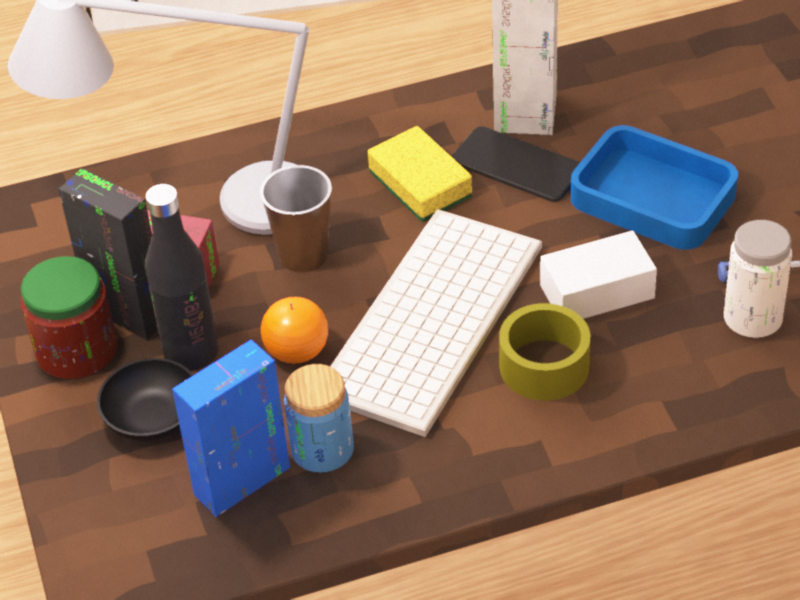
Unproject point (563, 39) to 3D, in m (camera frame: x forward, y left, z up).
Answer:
(3.672, -0.316, 0.503)

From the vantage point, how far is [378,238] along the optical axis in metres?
2.163

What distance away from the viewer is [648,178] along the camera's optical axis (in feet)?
7.235

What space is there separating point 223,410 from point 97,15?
2124mm

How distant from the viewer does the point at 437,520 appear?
188.4cm

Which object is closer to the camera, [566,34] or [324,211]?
[324,211]

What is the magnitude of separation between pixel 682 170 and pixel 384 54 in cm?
153.3

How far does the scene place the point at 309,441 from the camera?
1.892 meters

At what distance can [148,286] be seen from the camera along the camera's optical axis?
202.9cm

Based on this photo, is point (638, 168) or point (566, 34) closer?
point (638, 168)

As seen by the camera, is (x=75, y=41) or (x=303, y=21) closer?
(x=75, y=41)

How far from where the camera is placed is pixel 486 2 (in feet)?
12.345

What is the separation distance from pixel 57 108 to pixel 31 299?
1691 mm

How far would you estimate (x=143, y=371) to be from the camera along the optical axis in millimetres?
2013

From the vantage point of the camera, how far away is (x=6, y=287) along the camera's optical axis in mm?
2137

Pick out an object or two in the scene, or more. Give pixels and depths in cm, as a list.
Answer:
- sponge (420,173): 218.4 cm
- box (113,245): 198.1 cm

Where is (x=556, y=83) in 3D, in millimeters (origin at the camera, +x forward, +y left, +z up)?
(2304, -190, 262)

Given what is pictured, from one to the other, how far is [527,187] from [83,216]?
1.725ft
